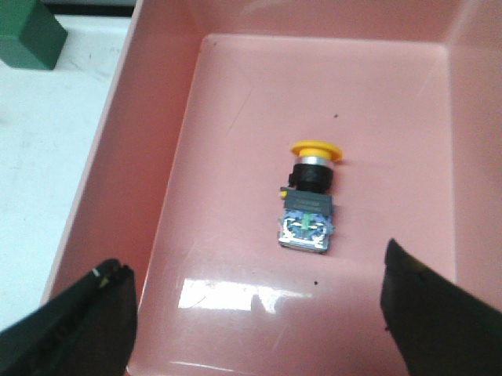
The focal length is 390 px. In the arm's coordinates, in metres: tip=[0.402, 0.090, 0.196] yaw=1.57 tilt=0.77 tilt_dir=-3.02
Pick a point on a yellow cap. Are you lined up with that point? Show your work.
Yellow cap: pixel (307, 148)
Spot straight below the gripper: (289, 318)
Gap right in the image ≈ 0.022 m
Gap up in the image ≈ 0.116 m
Image right, in the arm's axes = (cos(yaw), sin(yaw)) = (cos(1.57), sin(1.57)) = (0.001, 1.000)
Image up, in the arm's axes = (-sin(yaw), cos(yaw)) = (-1.000, 0.001)
Move = gap right · image right + gap up · image up = 0.022 · (0.001, 1.000) + 0.116 · (-1.000, 0.001) = (-0.116, 0.022) m
New position = tip + move = (0.402, 0.090) + (-0.116, 0.022) = (0.286, 0.112) m
Length of the move = √((-0.116)² + 0.022²) = 0.118 m
Lined up (within 0.02 m)? 0.118 ≥ 0.02, so no
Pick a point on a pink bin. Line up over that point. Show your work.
Pink bin: pixel (223, 82)
Spot straight below the gripper: (289, 318)
Gap right in the image ≈ -0.047 m
Gap up in the image ≈ 0.205 m
Image right, in the arm's axes = (cos(yaw), sin(yaw)) = (cos(1.57), sin(1.57)) = (0.001, 1.000)
Image up, in the arm's axes = (-sin(yaw), cos(yaw)) = (-1.000, 0.001)
Move = gap right · image right + gap up · image up = -0.047 · (0.001, 1.000) + 0.205 · (-1.000, 0.001) = (-0.205, -0.047) m
New position = tip + move = (0.402, 0.090) + (-0.205, -0.047) = (0.197, 0.043) m
Length of the move = √((-0.205)² + (-0.047)²) = 0.210 m
Lined up before moving (within 0.02 m)? 0.210 ≥ 0.02, so no
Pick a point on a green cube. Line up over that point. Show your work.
Green cube: pixel (32, 35)
Spot straight below the gripper: (289, 318)
Gap right in the image ≈ -0.217 m
Gap up in the image ≈ 0.248 m
Image right, in the arm's axes = (cos(yaw), sin(yaw)) = (cos(1.57), sin(1.57)) = (0.001, 1.000)
Image up, in the arm's axes = (-sin(yaw), cos(yaw)) = (-1.000, 0.001)
Move = gap right · image right + gap up · image up = -0.217 · (0.001, 1.000) + 0.248 · (-1.000, 0.001) = (-0.248, -0.217) m
New position = tip + move = (0.402, 0.090) + (-0.248, -0.217) = (0.154, -0.127) m
Length of the move = √((-0.248)² + (-0.217)²) = 0.330 m
Lined up before moving (within 0.02 m)? 0.330 ≥ 0.02, so no
